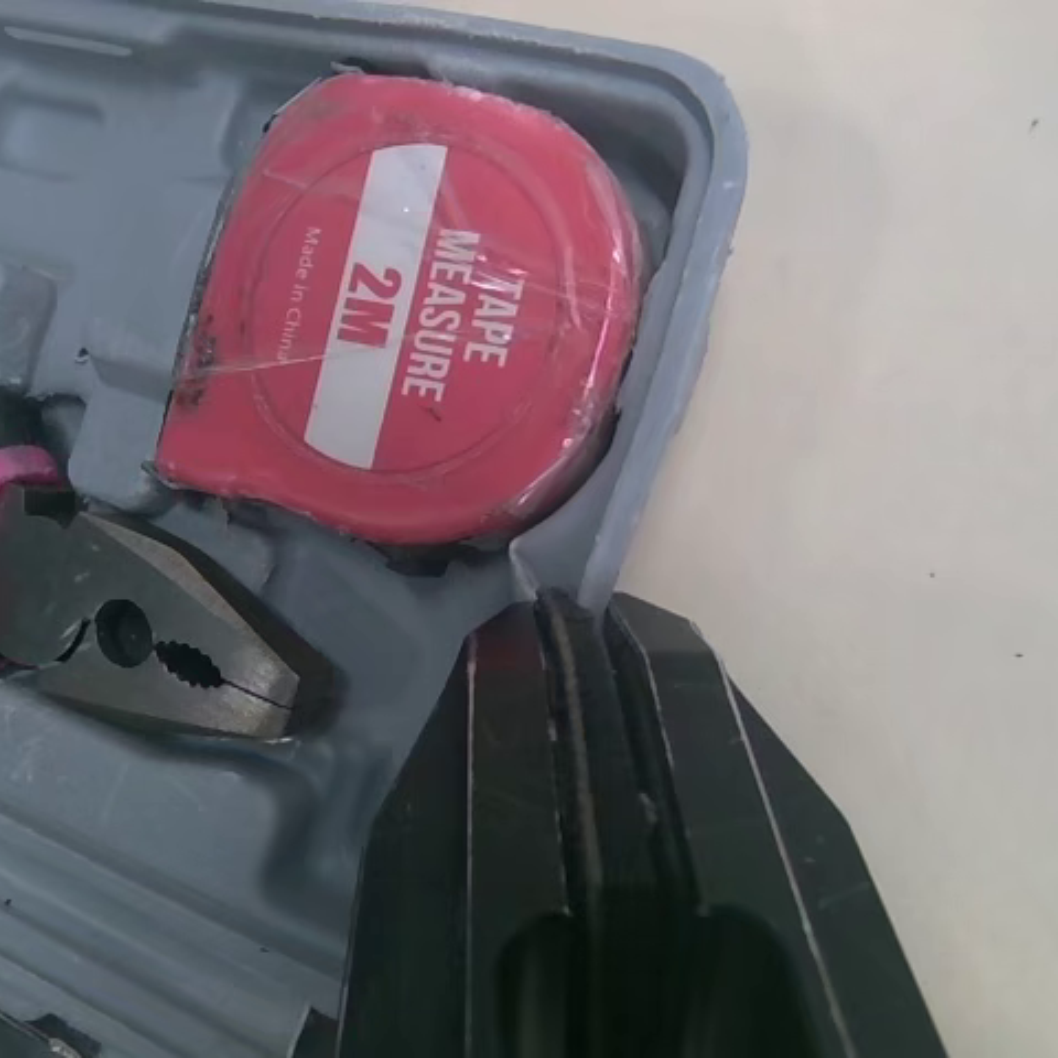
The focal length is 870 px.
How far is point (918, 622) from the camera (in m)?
0.106
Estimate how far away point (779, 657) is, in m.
0.106
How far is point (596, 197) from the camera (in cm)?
8.7
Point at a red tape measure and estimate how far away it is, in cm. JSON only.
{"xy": [413, 329], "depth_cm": 9.2}
